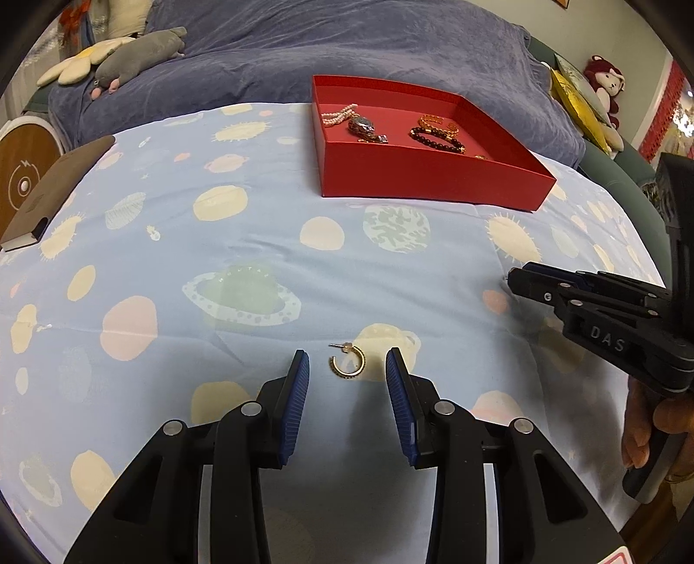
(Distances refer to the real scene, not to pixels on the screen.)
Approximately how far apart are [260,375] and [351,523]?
86 mm

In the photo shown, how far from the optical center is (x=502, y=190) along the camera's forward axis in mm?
213

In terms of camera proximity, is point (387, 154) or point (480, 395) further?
point (387, 154)

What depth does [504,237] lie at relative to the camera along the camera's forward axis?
0.687ft

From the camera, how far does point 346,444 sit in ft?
0.366

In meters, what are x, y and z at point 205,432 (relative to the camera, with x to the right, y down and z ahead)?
(-0.047, 0.046, 0.071)

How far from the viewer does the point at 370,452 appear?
11.1 centimetres

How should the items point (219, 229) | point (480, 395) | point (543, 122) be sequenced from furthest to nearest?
point (543, 122) → point (219, 229) → point (480, 395)

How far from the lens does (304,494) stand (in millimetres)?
95

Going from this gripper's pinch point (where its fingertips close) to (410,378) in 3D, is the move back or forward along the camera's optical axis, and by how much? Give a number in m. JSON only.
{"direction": "back", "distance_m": 0.034}

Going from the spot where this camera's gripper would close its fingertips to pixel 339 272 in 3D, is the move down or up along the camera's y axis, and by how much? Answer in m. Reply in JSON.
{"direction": "up", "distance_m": 0.047}

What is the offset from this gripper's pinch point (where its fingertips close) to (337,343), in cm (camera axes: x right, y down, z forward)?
(-0.5, -0.8, 0.9)

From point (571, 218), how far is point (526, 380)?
28.8 centimetres

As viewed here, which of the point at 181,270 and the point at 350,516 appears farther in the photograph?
the point at 181,270

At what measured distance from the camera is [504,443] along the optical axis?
6.5cm

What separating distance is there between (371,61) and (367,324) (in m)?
0.852

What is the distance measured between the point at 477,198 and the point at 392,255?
0.120 m

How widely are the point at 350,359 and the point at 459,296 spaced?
0.276ft

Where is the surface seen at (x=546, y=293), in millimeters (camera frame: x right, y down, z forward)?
(124, 1, 136)

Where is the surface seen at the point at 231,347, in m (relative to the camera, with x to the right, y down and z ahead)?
(-0.061, 0.029, 0.129)

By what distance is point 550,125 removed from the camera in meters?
0.704

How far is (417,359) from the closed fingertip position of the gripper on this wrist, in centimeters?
3.9

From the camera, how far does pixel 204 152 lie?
22.4 centimetres

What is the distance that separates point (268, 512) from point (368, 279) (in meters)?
0.140

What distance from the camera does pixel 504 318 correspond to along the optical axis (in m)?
0.162

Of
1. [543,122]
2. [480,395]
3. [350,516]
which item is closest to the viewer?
[350,516]

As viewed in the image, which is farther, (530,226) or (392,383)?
(530,226)
